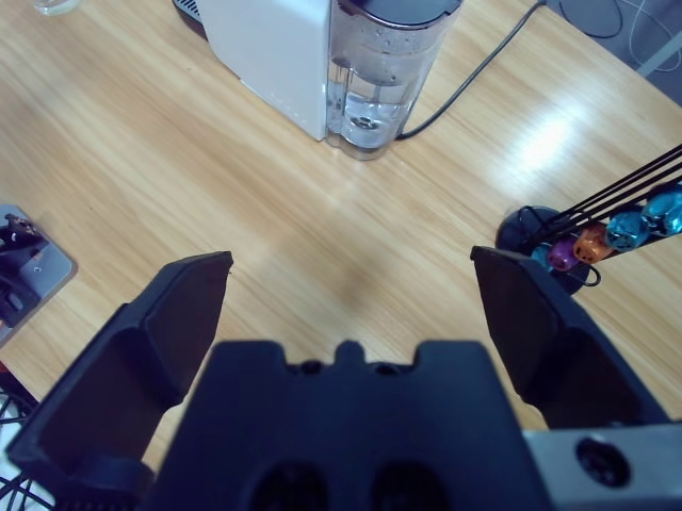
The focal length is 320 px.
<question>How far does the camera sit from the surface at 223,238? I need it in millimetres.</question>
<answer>About 334 millimetres.</answer>
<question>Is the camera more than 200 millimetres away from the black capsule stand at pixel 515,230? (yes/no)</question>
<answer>Yes.</answer>
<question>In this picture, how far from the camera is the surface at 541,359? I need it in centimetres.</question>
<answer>About 7.8 centimetres.</answer>
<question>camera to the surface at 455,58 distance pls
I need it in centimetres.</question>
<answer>About 42.4 centimetres.</answer>
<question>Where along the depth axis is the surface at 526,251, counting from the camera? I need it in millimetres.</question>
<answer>About 350 millimetres.</answer>
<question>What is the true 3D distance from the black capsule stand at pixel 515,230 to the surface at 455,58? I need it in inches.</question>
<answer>About 9.9 inches.</answer>
